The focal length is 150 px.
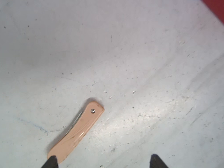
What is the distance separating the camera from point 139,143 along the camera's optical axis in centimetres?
21.8

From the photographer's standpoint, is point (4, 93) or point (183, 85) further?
point (183, 85)

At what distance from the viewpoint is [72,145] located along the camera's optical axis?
0.198 m

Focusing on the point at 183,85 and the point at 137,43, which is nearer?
the point at 137,43

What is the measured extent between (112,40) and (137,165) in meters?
0.170

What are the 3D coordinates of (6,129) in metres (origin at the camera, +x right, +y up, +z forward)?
(-0.140, -0.056, 0.186)

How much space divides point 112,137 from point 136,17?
0.495 ft

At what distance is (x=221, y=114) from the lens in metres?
0.227

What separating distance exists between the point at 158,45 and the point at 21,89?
182mm

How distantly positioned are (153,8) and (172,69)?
7.6 centimetres

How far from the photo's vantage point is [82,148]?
8.15 inches

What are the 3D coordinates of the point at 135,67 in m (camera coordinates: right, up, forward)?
(0.030, 0.020, 0.195)

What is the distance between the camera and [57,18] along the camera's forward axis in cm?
16.9

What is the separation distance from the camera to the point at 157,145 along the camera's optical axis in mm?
223

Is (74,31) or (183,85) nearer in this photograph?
(74,31)

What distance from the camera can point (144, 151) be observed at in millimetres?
222

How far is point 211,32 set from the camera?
0.201 metres

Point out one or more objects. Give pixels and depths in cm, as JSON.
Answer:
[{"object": "loose knife", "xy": [75, 133], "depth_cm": 19.7}]
